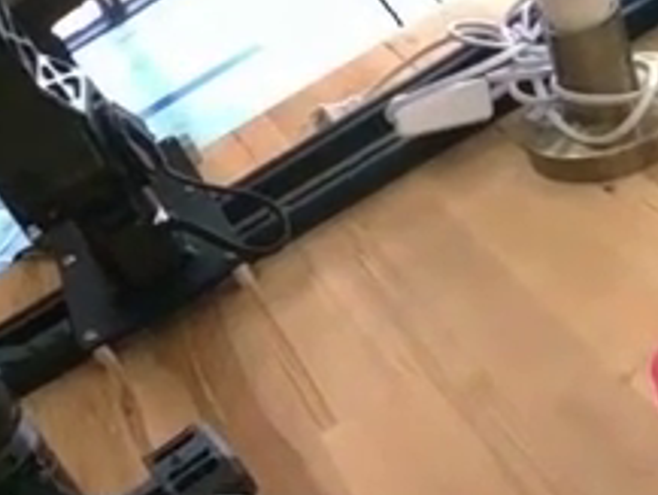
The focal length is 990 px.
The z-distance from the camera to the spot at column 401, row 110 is 0.653 m.
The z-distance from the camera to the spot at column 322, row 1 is 3.096 m.
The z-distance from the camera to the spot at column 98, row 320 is 0.644 m.
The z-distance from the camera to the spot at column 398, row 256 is 0.613 m.
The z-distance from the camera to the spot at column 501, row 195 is 0.621 m.
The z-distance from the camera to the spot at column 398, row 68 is 0.768 m.
